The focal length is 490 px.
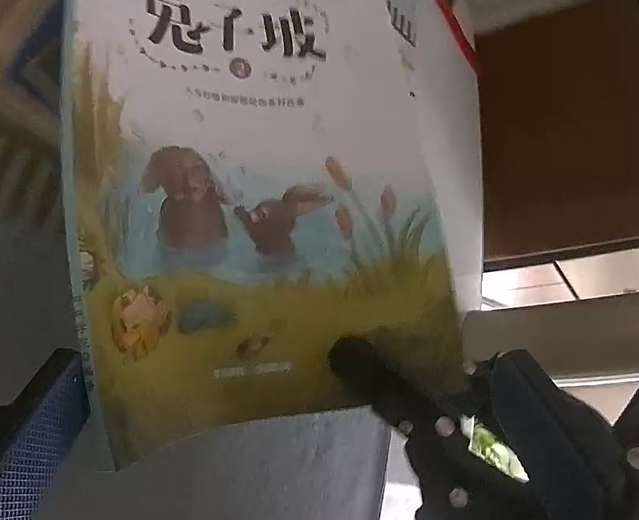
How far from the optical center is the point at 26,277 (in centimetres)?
15.0

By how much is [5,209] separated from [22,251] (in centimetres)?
1.6

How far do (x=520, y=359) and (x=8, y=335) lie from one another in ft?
0.507

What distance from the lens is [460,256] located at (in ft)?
1.423

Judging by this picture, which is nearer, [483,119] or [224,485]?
[224,485]

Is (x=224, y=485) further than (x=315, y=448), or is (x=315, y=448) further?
(x=315, y=448)

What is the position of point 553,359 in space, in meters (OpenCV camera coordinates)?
(0.182, 0.081, 0.350)

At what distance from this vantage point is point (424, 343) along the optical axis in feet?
0.618

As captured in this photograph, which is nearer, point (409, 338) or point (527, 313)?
point (409, 338)

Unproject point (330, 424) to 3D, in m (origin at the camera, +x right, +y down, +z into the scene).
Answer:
(0.007, 0.093, 0.268)

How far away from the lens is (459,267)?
427 mm

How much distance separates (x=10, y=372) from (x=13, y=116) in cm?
9.1

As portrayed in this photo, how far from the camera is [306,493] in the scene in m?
0.247

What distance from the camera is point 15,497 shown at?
0.065 meters

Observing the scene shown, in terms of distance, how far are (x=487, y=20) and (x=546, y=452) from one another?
68.8cm

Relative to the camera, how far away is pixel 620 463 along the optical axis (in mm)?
68

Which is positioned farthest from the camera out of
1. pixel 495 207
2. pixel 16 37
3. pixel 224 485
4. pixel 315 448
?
pixel 495 207

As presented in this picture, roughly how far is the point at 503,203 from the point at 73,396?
50.4 cm

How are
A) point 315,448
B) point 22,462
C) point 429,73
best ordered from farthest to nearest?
point 429,73 > point 315,448 > point 22,462

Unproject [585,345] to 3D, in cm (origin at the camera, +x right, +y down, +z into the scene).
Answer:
(20.3, 6.9, 33.4)

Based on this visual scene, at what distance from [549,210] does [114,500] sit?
478 mm

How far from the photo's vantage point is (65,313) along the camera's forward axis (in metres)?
0.161

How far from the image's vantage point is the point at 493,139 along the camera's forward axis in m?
0.556
